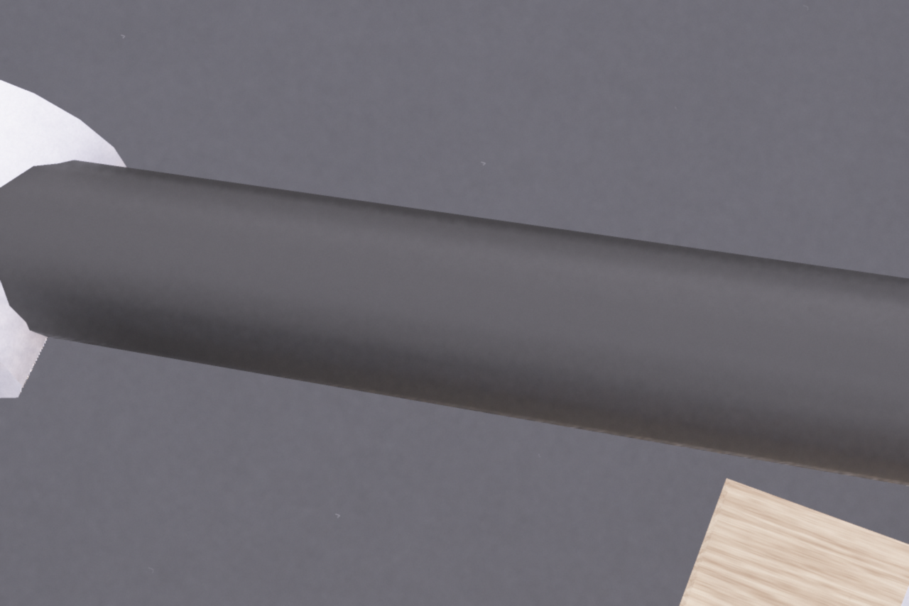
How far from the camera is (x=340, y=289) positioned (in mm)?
701

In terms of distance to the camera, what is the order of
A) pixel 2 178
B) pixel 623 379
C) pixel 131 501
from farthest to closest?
pixel 131 501 → pixel 2 178 → pixel 623 379

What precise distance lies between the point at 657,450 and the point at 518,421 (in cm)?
7.6

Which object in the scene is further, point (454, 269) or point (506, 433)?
point (506, 433)

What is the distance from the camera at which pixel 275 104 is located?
1715mm

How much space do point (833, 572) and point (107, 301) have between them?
1.107 feet

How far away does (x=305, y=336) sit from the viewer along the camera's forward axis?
70.8cm

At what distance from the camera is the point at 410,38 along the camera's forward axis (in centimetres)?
172.9

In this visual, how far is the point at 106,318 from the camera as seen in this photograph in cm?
73.5

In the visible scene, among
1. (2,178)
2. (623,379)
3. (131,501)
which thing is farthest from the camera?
(131,501)

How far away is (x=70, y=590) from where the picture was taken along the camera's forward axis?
63.79 inches

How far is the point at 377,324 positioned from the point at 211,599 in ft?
3.082

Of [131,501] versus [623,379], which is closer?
[623,379]

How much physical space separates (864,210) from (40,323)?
39.35 inches

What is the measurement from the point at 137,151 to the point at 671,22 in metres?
0.309

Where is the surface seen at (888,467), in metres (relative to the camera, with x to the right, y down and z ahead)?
(0.092, 0.035, 0.654)

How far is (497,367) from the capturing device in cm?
68.7

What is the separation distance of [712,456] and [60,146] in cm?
92.6

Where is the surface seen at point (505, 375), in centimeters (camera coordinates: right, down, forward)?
(1.2, 1.6, 68.7)

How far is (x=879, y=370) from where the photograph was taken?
0.645 m

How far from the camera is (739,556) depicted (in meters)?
0.988

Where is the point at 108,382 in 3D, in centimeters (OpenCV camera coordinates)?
(-18.7, 4.3, 166.0)
